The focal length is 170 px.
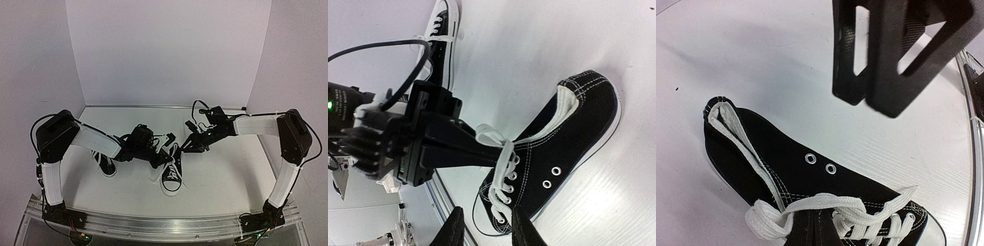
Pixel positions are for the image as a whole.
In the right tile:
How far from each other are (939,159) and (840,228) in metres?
0.190

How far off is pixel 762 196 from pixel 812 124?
3.73 inches

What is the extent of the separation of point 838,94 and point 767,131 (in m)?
0.065

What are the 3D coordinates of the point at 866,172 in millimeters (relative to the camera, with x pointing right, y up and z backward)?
(52, -55, -170)

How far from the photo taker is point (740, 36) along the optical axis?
22.9 centimetres

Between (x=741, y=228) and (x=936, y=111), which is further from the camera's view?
(x=936, y=111)

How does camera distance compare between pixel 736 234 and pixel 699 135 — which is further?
pixel 699 135

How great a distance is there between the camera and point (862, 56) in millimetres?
262

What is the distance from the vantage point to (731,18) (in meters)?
0.250

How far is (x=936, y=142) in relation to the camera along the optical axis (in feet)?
0.692

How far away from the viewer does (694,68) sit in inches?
7.35

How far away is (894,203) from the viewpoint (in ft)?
0.396

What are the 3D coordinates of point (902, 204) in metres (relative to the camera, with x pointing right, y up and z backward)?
(0.073, -0.072, -0.124)

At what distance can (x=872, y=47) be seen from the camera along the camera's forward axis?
54 mm

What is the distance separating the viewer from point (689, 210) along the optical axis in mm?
116

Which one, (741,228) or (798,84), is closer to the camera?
(741,228)

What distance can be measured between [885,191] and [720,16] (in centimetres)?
36.2

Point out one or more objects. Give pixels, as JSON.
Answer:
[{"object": "white lace", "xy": [766, 223]}]
